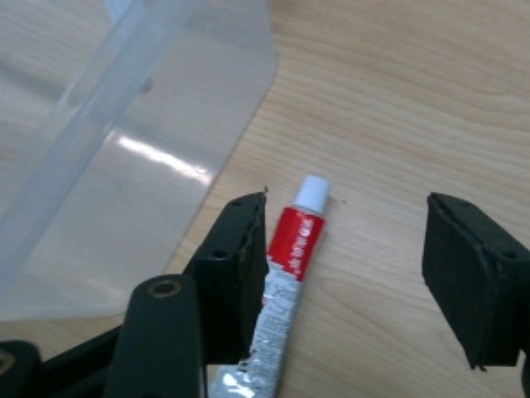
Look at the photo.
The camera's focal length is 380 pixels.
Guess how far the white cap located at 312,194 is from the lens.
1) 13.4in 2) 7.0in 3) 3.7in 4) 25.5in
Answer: 2
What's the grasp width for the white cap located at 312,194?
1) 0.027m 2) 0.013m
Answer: 2
